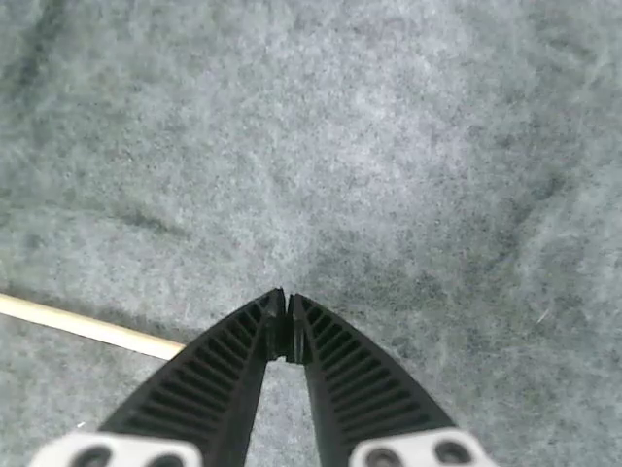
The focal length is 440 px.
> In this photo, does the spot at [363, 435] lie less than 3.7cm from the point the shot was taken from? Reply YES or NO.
NO
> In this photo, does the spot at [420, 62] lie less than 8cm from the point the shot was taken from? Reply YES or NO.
NO
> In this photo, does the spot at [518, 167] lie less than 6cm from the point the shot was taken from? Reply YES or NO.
NO
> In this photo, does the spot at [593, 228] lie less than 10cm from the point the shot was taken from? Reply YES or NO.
NO
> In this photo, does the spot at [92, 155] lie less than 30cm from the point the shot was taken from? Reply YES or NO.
YES
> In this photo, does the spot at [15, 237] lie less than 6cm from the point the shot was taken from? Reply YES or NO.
NO
